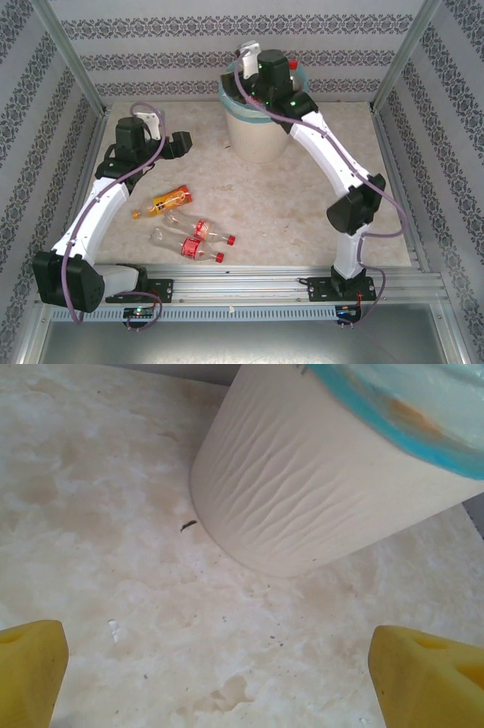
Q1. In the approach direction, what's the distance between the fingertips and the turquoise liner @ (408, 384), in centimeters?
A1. 14 centimetres

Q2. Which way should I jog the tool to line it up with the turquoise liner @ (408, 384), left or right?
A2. right

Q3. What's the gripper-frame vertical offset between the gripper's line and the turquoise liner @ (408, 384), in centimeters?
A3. 5 centimetres up

